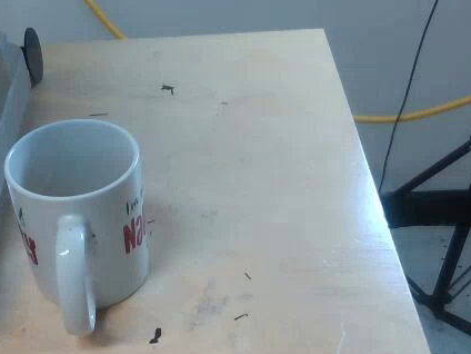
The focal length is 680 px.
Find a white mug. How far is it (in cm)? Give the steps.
Position in the image: (72, 171)
Opposite edges: (61, 122), (108, 304)
Size in pixels = sqrt((108 - 61)^2 + (304 - 122)^2) = 188 px
True size ≈ 12.1 cm
Depth = focal length * true size / size in pixels = 680 * 12.1 / 188 = 43.8 cm
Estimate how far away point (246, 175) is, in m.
0.538
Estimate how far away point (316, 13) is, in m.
1.112
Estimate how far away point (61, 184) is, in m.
0.456
